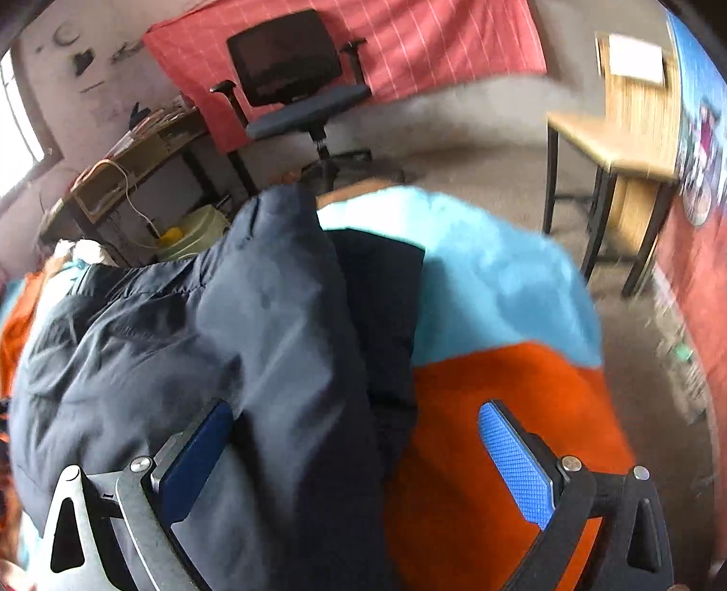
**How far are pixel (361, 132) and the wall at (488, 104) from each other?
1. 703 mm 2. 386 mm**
1

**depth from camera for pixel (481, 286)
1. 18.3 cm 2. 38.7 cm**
1

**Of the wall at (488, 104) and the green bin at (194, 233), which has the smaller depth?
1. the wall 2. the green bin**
2

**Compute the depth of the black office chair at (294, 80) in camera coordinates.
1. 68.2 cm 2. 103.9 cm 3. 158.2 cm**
2

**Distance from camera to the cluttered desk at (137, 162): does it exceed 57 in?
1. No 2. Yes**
1

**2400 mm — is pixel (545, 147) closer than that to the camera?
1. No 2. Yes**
2

